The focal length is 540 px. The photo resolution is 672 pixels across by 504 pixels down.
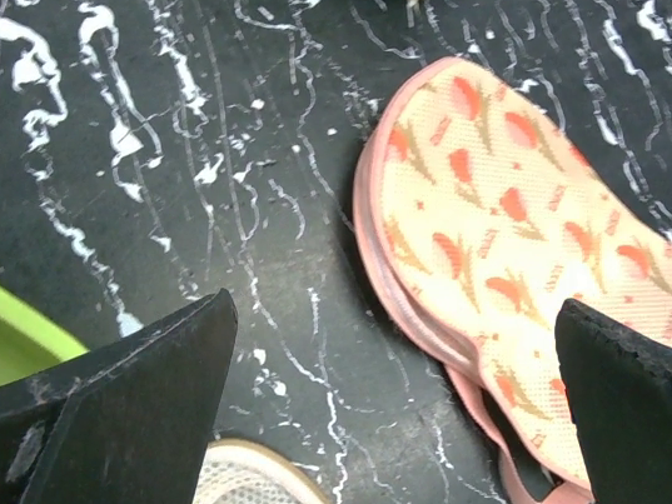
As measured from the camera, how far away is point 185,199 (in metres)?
0.320

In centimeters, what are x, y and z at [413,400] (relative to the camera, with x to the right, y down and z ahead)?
(4.8, 9.1, 32.8)

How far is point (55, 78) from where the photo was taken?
1.038ft

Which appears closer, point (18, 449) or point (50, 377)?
point (18, 449)

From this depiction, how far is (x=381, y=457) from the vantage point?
0.317 metres

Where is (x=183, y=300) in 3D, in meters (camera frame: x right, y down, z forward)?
(-0.082, 0.027, 0.309)

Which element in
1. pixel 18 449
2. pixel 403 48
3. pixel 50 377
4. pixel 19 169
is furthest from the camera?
pixel 403 48

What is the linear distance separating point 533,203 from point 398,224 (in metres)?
0.101

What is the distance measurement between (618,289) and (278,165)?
23.6 cm

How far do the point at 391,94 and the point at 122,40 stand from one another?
0.167 metres

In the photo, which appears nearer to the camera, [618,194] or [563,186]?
[563,186]

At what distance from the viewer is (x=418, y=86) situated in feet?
1.057

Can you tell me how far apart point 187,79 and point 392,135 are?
0.422 ft

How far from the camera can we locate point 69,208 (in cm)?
30.5

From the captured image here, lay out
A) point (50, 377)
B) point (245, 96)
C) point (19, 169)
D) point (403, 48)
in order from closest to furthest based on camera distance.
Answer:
point (50, 377) < point (19, 169) < point (245, 96) < point (403, 48)

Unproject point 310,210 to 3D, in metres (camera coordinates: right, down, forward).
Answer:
(-0.014, -0.025, 0.336)

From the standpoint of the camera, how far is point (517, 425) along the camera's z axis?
309 millimetres

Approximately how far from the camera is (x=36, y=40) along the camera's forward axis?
1.043ft

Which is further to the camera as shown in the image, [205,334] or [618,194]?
[618,194]

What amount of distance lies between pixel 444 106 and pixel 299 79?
9.5cm

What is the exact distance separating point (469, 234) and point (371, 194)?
0.226 ft

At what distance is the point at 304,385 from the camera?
31.5 cm

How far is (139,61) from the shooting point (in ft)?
1.080
